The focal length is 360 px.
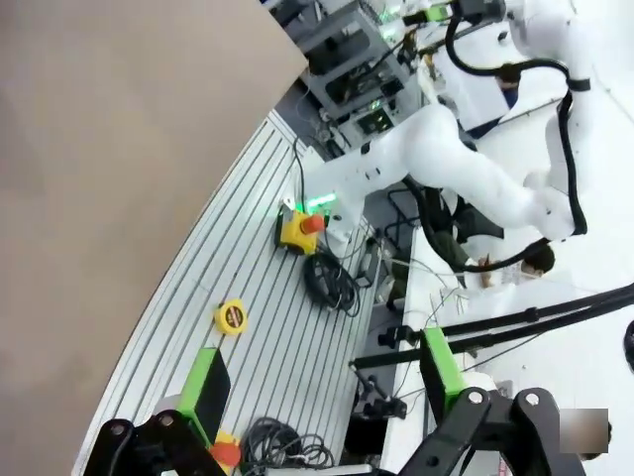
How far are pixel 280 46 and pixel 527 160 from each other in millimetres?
3017

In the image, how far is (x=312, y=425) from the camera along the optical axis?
72.7cm

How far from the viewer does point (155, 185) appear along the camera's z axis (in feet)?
1.412

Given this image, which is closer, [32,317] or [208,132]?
[32,317]

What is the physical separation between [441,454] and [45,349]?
0.364 metres

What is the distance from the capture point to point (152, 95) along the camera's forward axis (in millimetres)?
453

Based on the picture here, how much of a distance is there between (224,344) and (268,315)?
0.427 feet

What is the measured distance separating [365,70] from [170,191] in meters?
2.393

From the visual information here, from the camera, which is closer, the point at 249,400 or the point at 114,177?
the point at 114,177

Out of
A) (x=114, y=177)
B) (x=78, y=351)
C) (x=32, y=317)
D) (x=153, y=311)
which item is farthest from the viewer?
(x=153, y=311)

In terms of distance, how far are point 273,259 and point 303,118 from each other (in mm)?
1898

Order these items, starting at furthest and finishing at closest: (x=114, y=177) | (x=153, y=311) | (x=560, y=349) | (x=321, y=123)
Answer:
(x=321, y=123), (x=560, y=349), (x=153, y=311), (x=114, y=177)

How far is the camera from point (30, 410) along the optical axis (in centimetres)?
23.9

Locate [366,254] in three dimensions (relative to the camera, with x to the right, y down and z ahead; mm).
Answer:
(143, 31, 1063)

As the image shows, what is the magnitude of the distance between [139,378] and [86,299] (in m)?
0.206

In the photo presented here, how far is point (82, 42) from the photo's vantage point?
36.5 centimetres

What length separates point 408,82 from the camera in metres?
2.264

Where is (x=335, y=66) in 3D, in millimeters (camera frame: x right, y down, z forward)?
(127, -1282, 2395)

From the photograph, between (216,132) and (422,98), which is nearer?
(216,132)

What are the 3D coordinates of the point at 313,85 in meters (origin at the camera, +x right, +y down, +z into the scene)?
(-0.032, -1.191, 2.537)

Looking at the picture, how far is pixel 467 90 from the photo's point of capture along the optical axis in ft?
7.587

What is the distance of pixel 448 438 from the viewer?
76 millimetres

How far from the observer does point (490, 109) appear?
2235 mm
